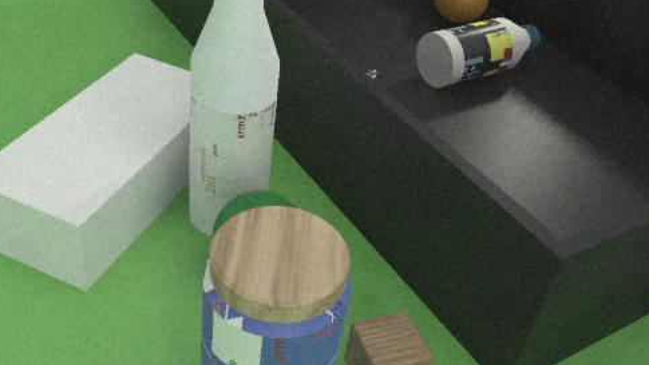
(1) Depth order question: does the bottle @ (474, 51) come after the box @ (87, 174) going away from the camera? (yes/no)
Solution: Yes
(2) depth of the block @ (387, 358)
Roughly is fine. Spell it out.
Solution: Forty-four centimetres
(3) What's the distance to the point at (260, 126) from the camera position? Roughly is fine. Spell it out.
Solution: Fifty centimetres
(4) Is the distance from the camera to the point at (198, 254) smaller than the distance from the camera to the point at (470, 187)? (yes/no)
Solution: No
(5) Please tell me the depth of the point at (83, 79) as seen from the camera. Roughly is fine. Spell it out.
Solution: Seventy centimetres
(6) Camera distance of the point at (531, 43)? Roughly is fine. Spell it out.
Solution: Eighty centimetres
